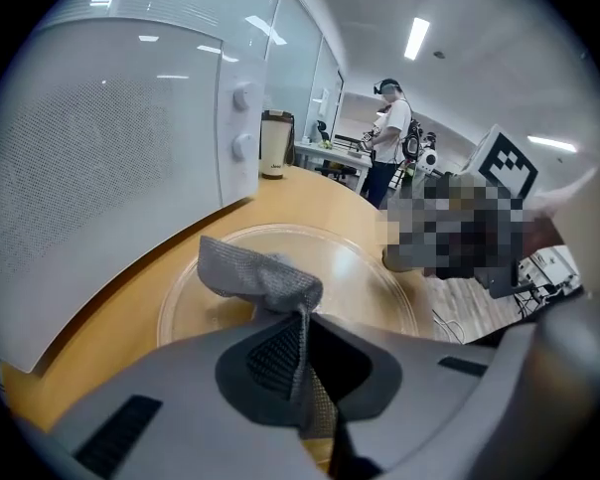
Seen from the camera, the spot at [288, 171] lies further off than the plate at [355, 277] by about 35.9 centimetres.
From the viewpoint of this photo, the spot at [327, 114] is 254.6 centimetres away.
The spot at [173, 239] appears at a camera distance of 18.1 centimetres.
Between the spot at [347, 237] and the spot at [280, 251], the greater distance from the camera belongs to the spot at [347, 237].
